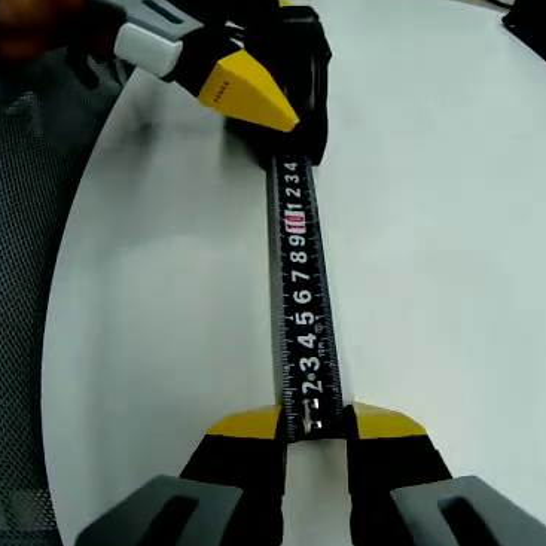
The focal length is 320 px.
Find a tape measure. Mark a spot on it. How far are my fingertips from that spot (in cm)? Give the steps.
Where the fingertips would meet: pixel (316, 402), depth ≈ 12.5 cm
Tape measure: pixel (313, 402), depth ≈ 11.2 cm
Ahead = object depth - fingertip depth = 11.2 - 12.5 = -1.3 cm
Right of the fingertips ≈ -0.2 cm
Down from the fingertips ≈ -0.6 cm
Straight-line distance = sqrt(ahead^2 + right^2 + down^2) = sqrt((-1.3)^2 + (-0.2)^2 + (-0.6)^2) = 1.4 cm
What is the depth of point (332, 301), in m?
0.146
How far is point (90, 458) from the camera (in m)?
0.107
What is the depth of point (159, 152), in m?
0.199
